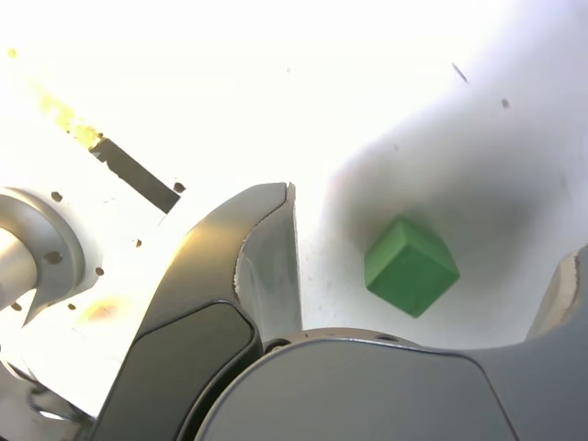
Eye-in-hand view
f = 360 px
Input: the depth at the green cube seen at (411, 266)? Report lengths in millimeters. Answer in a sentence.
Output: The green cube seen at (411, 266) sits 207 mm from the camera.
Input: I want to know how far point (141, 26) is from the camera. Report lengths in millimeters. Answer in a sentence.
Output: The distance from the camera to point (141, 26) comes out to 212 mm.
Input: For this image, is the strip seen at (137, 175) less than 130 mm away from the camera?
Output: no
